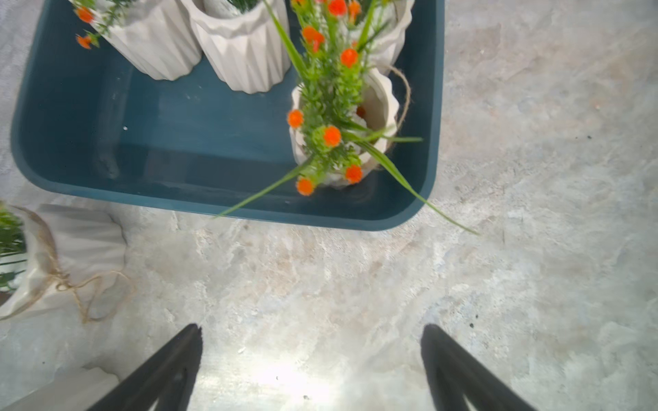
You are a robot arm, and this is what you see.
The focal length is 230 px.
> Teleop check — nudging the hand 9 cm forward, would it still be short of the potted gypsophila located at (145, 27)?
yes
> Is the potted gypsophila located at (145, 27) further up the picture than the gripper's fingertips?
Yes.
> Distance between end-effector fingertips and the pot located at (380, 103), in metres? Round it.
My estimate: 0.17 m.
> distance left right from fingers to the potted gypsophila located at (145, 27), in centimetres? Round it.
I'd say 15 cm to the left.
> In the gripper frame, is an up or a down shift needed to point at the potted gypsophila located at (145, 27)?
It's up.
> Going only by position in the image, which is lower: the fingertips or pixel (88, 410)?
Pixel (88, 410) is lower in the image.
